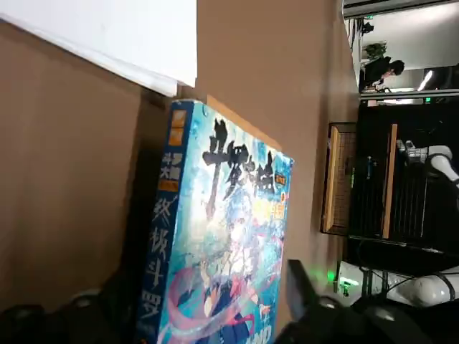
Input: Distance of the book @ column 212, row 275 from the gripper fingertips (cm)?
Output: ~0.5 cm
